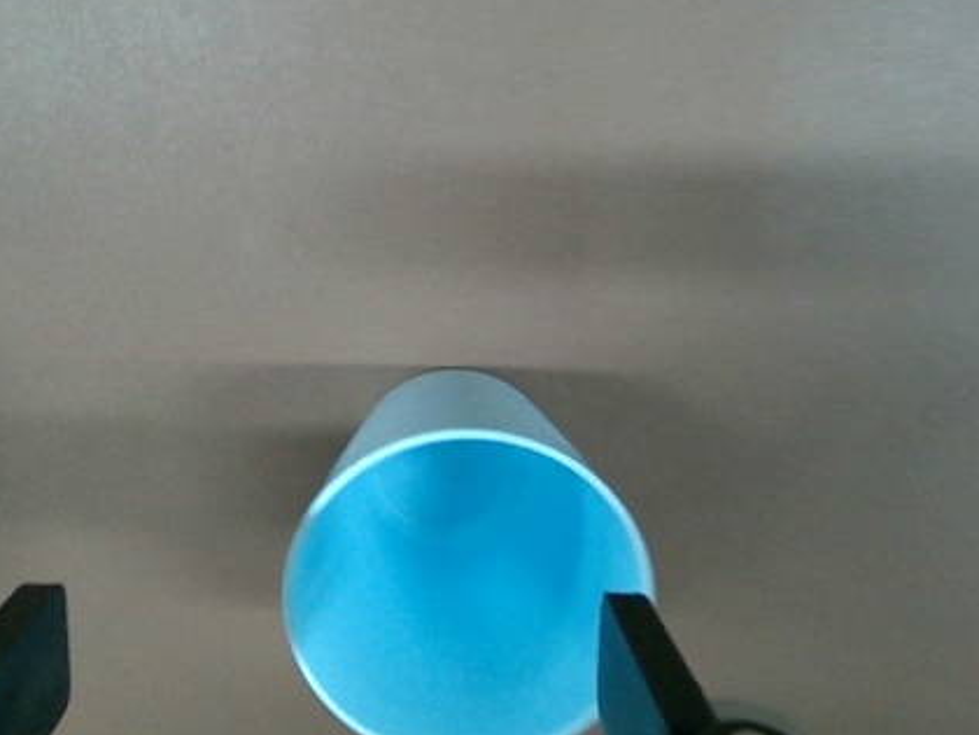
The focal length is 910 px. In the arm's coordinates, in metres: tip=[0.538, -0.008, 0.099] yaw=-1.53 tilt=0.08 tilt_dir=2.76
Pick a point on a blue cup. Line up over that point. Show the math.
Blue cup: pixel (460, 547)
Where the gripper would land: (369, 450)
Gap right in the image: about 0.026 m
Gap up in the image: about -0.026 m
Image right, in the arm's axes = (cos(yaw), sin(yaw)) = (cos(-1.53), sin(-1.53)) = (0.041, -0.999)
Image up, in the arm's axes = (-sin(yaw), cos(yaw)) = (0.999, 0.041)
Move = gap right * image right + gap up * image up = 0.026 * (0.041, -0.999) + (-0.026) * (0.999, 0.041) = (-0.025, -0.027) m
Target = tip + move = (0.538, -0.008) + (-0.025, -0.027) = (0.513, -0.035) m
Distance to move = sqrt((-0.025)^2 + (-0.027)^2) = 0.037 m
Already lined up (within 0.02 m)? 0.037 >= 0.02, so no
